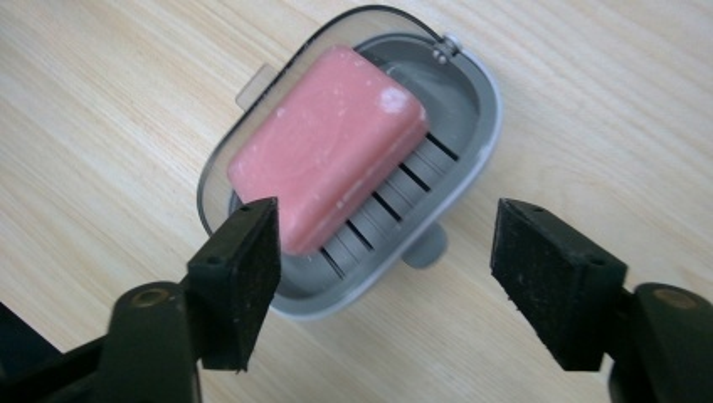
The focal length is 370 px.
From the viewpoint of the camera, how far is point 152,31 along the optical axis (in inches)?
8.10

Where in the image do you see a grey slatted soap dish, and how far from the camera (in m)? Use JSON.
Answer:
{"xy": [466, 160], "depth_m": 0.146}

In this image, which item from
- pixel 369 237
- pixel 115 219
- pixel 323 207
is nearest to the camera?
pixel 323 207

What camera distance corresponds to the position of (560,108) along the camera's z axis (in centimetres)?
18.3

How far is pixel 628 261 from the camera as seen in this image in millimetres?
183

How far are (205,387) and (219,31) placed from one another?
8.12 inches

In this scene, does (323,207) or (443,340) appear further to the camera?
(443,340)

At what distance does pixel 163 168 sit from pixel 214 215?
0.140 feet

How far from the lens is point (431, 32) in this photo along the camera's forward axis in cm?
18.4

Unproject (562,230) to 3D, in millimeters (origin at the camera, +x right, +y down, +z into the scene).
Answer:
(44, 6, 77)

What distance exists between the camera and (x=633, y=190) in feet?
0.59

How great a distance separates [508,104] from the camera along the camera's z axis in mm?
186

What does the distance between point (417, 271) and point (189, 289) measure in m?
0.14

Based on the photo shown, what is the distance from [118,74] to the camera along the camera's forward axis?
21.0cm

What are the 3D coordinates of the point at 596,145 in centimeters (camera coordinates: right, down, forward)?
(12.0, -2.8, 18.2)

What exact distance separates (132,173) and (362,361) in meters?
0.17

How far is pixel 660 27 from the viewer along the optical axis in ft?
0.57

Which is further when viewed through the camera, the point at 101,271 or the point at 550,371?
the point at 101,271
